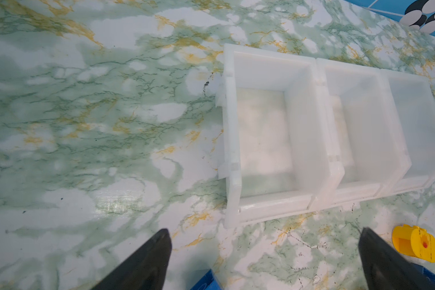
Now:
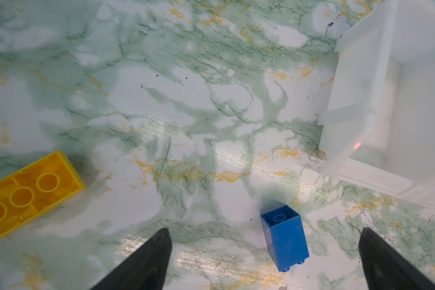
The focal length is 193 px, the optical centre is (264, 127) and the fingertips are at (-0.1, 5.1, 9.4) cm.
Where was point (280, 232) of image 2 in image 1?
out of view
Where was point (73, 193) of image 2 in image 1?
out of view
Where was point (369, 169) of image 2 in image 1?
[266, 204]
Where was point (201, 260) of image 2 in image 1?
out of view
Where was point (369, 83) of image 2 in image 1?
[228, 142]
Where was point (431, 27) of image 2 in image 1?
[278, 67]
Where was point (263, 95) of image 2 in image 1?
[155, 176]
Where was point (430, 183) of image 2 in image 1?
[321, 191]
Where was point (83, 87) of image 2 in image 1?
out of view
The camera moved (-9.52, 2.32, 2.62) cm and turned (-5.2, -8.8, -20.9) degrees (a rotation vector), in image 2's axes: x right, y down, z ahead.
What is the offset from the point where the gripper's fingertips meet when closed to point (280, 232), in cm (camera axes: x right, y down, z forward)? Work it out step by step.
In image 1: out of view, so can't triangulate
Depth by eye ≈ 17.5 cm
Right of the camera ≈ 1.4 cm
Down from the camera ≈ 8.9 cm
Offset = (right, down, depth) - fingertips = (1.4, 8.9, 17.5) - (-0.1, 5.1, 9.4) = (1.5, 3.8, 8.1) cm
Between the fingers? no
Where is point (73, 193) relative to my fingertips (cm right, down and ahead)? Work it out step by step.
In image 1: out of view, so can't triangulate
Depth by eye ≈ 14.1 cm
Right of the camera ≈ -14.0 cm
Down from the camera ≈ 4.5 cm
Offset = (right, down, depth) - fingertips = (-14.0, 4.5, 14.1) - (-0.1, 5.1, 9.4) = (-13.9, -0.6, 4.7) cm
Between the fingers? no
